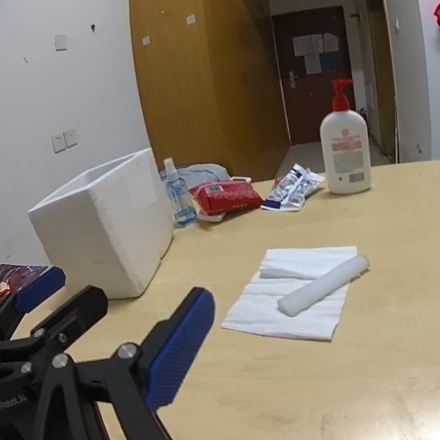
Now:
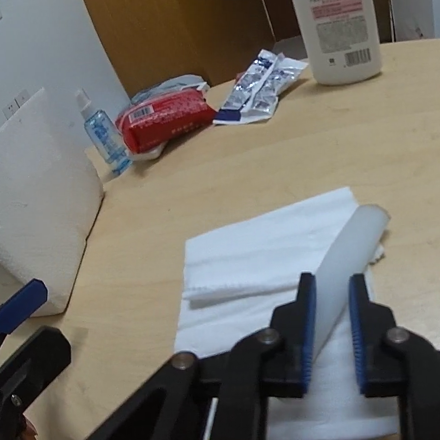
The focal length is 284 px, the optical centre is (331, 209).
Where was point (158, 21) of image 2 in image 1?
[197, 108]
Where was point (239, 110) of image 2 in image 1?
[279, 202]
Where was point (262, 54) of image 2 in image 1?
[295, 167]
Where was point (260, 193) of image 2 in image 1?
[295, 246]
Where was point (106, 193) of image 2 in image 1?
[175, 236]
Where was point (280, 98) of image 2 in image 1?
[306, 198]
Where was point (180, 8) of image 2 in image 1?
[217, 101]
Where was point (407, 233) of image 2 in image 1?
[369, 265]
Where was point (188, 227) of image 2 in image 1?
[250, 259]
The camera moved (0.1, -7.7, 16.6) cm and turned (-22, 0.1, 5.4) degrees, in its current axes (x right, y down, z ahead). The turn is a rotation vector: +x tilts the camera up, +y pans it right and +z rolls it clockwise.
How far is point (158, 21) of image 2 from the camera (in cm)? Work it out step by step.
In image 1: (197, 108)
Lens distortion: too large to triangulate
Depth ≈ 107.2 cm
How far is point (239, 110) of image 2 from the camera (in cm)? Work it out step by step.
In image 1: (279, 202)
Lens distortion: too large to triangulate
Depth ≈ 28.9 cm
